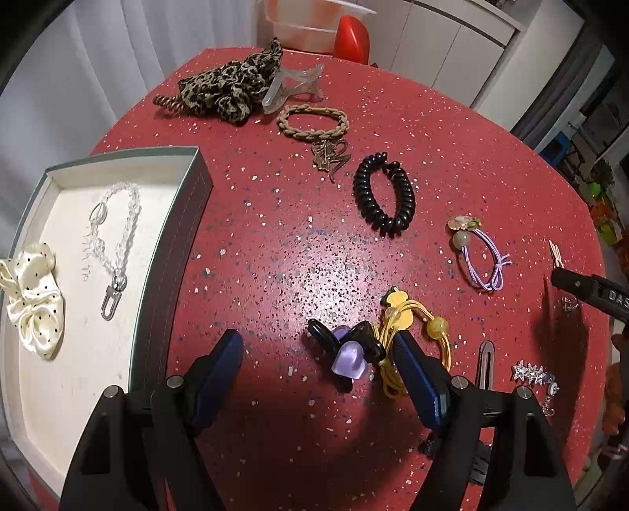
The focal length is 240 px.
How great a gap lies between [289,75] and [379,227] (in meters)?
0.164

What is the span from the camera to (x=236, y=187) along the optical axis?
151 mm

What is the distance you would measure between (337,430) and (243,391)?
0.178 feet

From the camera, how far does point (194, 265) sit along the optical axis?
13.0 cm

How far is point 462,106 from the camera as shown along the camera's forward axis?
9.40 inches

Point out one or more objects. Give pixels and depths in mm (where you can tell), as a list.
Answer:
- black-and-purple hair tie (345, 352)
- clear bead bracelet (114, 236)
- braided tan bracelet (314, 121)
- cream scrunchie (33, 299)
- purple tie (479, 250)
- leopard scrunchie (231, 86): 153 mm

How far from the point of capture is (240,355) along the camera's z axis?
0.322 ft

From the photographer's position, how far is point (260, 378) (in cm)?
11.5

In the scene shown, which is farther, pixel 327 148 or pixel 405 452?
pixel 327 148

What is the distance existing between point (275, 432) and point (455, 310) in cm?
13.0

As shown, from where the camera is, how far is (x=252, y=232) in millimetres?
141

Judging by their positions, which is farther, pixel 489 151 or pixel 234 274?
pixel 489 151

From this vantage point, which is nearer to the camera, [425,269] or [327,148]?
[425,269]

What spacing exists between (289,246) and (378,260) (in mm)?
53

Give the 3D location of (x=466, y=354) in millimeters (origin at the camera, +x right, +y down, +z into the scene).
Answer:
(96, 56, 128)

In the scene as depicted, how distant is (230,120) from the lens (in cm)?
16.8

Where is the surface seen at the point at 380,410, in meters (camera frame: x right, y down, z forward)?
(0.035, 0.079, 0.114)

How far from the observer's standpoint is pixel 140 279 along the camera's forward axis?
0.120 meters
